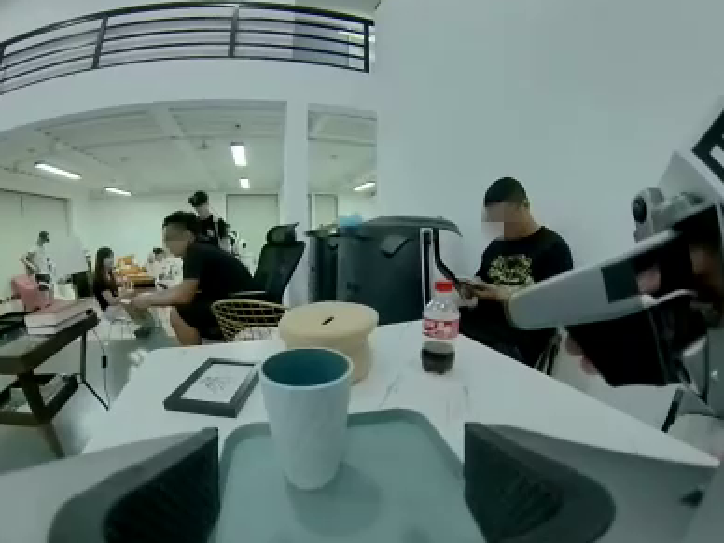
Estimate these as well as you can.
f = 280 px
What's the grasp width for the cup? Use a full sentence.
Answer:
Edge to edge, the cup spans 0.063 metres.
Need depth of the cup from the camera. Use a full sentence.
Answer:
The camera's distance to the cup comes out to 0.205 metres.
